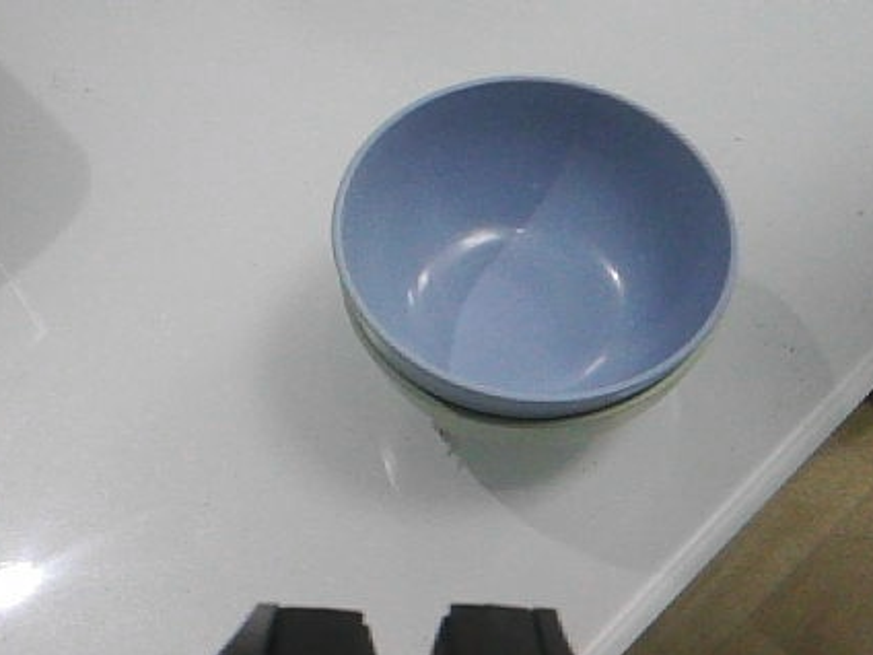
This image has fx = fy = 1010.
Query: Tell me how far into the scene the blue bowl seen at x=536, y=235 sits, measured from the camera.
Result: That's 39.5cm.
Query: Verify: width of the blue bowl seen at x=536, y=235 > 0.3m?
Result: no
